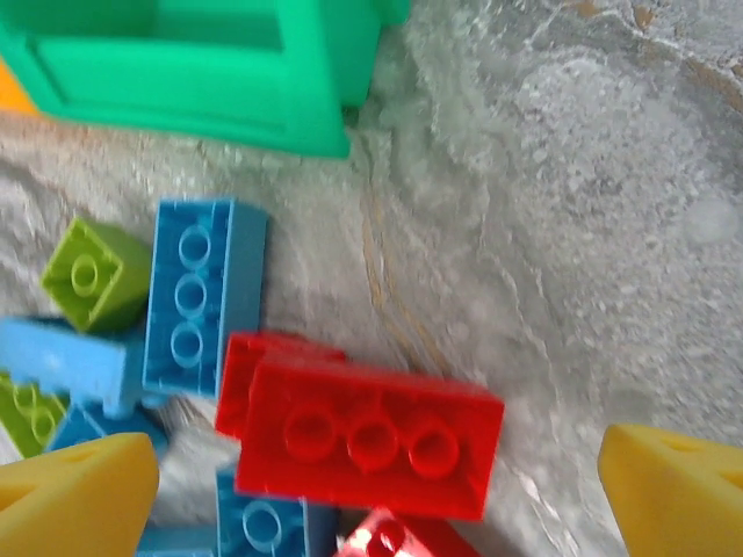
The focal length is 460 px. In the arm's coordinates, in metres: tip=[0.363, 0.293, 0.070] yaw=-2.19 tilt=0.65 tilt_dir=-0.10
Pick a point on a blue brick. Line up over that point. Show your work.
Blue brick: pixel (84, 424)
Spot straight below the gripper: (410, 427)
Gap right in the image ≈ -0.124 m
Gap up in the image ≈ -0.007 m
Image right, in the arm's axes = (cos(yaw), sin(yaw)) = (cos(-2.19), sin(-2.19)) = (-0.580, -0.814)
Image up, in the arm's axes = (-sin(yaw), cos(yaw)) = (0.814, -0.580)
Move = gap right × image right + gap up × image up = -0.124 × (-0.580, -0.814) + (-0.007) × (0.814, -0.580) = (0.066, 0.105) m
Goal = tip + move = (0.363, 0.293) + (0.066, 0.105) = (0.429, 0.398) m
Length of the move = √(0.066² + 0.105²) = 0.124 m
Lined up already (within 0.02 m)? 0.124 ≥ 0.02, so no
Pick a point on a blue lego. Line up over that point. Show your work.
Blue lego: pixel (210, 243)
Spot straight below the gripper: (410, 427)
Gap right in the image ≈ -0.066 m
Gap up in the image ≈ 0.053 m
Image right, in the arm's axes = (cos(yaw), sin(yaw)) = (cos(-2.19), sin(-2.19)) = (-0.580, -0.814)
Image up, in the arm's axes = (-sin(yaw), cos(yaw)) = (0.814, -0.580)
Move = gap right × image right + gap up × image up = -0.066 × (-0.580, -0.814) + 0.053 × (0.814, -0.580) = (0.081, 0.023) m
Goal = tip + move = (0.363, 0.293) + (0.081, 0.023) = (0.444, 0.316) m
Length of the move = √(0.081² + 0.023²) = 0.084 m
Lined up already (within 0.02 m)? 0.084 ≥ 0.02, so no
